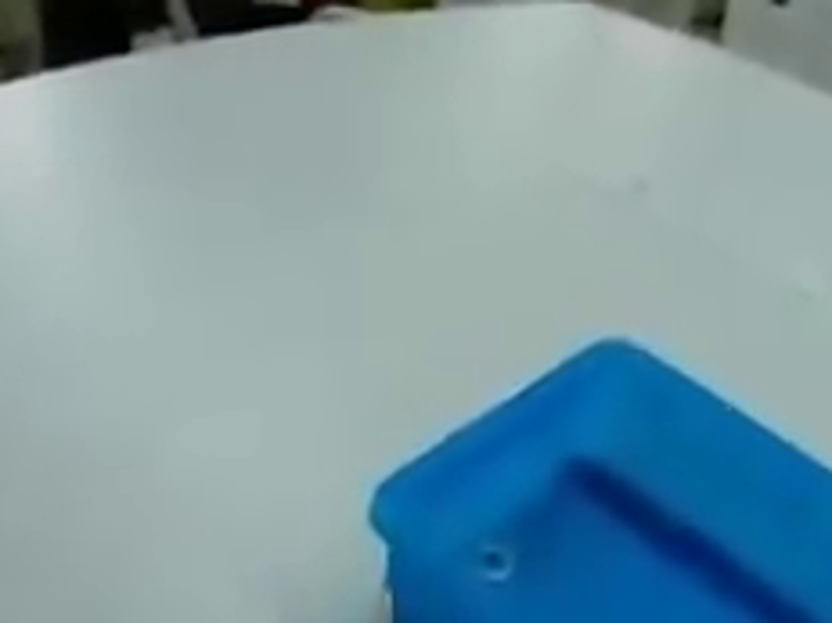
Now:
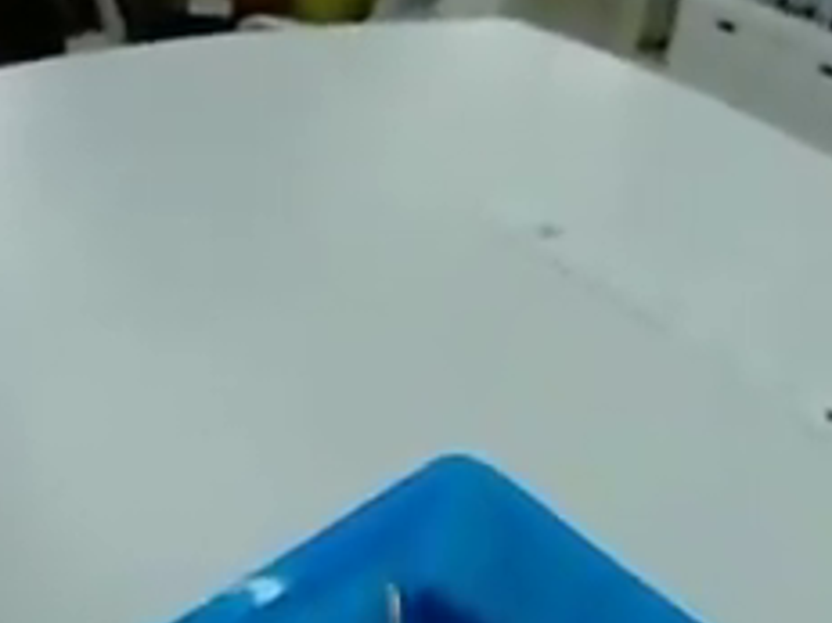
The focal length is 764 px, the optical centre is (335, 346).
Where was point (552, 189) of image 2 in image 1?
[639, 152]
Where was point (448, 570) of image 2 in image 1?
[602, 443]
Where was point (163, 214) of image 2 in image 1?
[306, 178]
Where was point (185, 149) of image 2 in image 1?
[311, 124]
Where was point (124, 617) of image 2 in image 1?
[341, 490]
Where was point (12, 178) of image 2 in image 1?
[157, 152]
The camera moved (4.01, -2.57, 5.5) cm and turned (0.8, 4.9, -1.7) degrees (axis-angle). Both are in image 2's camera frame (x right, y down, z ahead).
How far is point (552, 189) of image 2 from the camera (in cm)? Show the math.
In image 1: (639, 152)
Lens distortion: too large to triangulate
Depth ≈ 50.3 cm
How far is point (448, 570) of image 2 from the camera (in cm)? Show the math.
In image 1: (602, 443)
Lens distortion: too large to triangulate
Depth ≈ 21.0 cm
